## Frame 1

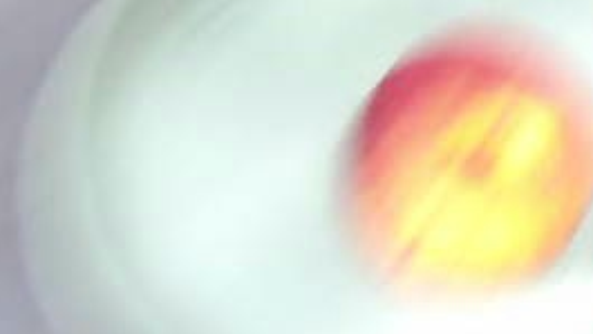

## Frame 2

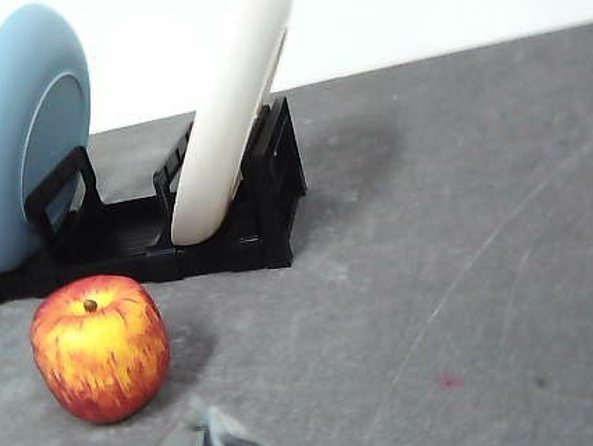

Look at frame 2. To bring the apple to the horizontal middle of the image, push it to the right.
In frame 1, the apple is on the right.
